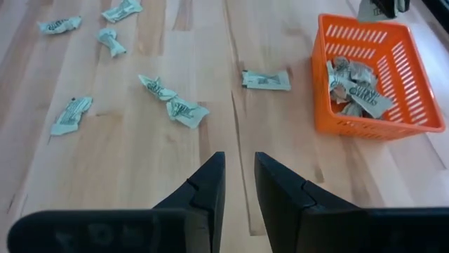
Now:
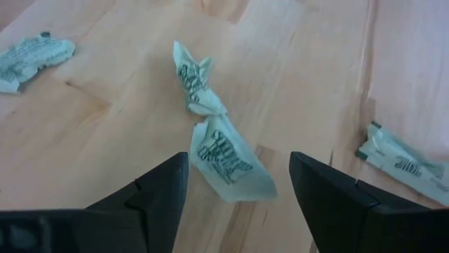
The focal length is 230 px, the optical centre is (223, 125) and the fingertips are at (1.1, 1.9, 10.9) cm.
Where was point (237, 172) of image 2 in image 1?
[191, 111]
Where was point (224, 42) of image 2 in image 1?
[161, 66]
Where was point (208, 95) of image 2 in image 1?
[166, 90]
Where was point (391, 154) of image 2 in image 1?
[254, 80]
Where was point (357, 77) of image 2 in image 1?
[231, 52]
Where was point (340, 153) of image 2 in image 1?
[235, 89]
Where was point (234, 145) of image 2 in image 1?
[186, 105]
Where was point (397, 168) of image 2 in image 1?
[259, 84]
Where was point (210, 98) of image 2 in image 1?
[167, 91]
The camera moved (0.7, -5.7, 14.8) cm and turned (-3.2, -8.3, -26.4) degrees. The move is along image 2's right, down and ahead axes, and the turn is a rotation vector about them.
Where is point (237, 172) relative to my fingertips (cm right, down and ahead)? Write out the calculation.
Match in image 1: (191, 111)
Lens distortion: small
Corrected for the turn = (191, 111) rotated by (3.2, 8.3, 26.4) degrees = (236, 93)
Disparity in y = 93 − 172 = -79 px
Pixels from centre = 93 − 125 = -32 px
Depth = (focal length × move down − pixels from centre × move ahead) ÷ disparity = (230 × (-5.7) − (-32) × 14.8) ÷ (-79) = (-1311 − (-473.6)) ÷ (-79) = -837.4 ÷ (-79) = 10.6 cm
Right of the camera = (x − centre x) × depth ÷ focal length = (237 − 223) × 10.6 ÷ 230 = 0.6 cm
Down from the camera = (y − centre y) × depth ÷ focal length = (172 − 125) × 10.6 ÷ 230 = 2.2 cm
From the fingertips = (right, down, depth) − fingertips = (0.6, 2.2, 10.6) − (1.1, 1.9, 10.9) = (-0.5, 0.3, -0.3) cm
Is that point where the fingertips would close? yes
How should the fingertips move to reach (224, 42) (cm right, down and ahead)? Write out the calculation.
Match in image 1: (161, 66)
Lens distortion: small
Corrected for the turn = (161, 66) rotated by (3.2, 8.3, 26.4) degrees = (229, 40)
Disparity in x = 229 − 224 = 5 px, too small to triangulate
Estimated depth ≈ 16.0 cm
Right of the camera = (x − centre x) × depth ÷ focal length = (224 − 223) × 16.0 ÷ 230 = 0.1 cm
Down from the camera = (y − centre y) × depth ÷ focal length = (42 − 125) × 16.0 ÷ 230 = -5.8 cm
From the fingertips = (right, down, depth) − fingertips = (0.1, -5.8, 16.0) − (1.1, 1.9, 10.9) = (-1.0, -7.7, 5.1) cm
Is that point where the fingertips would close? no
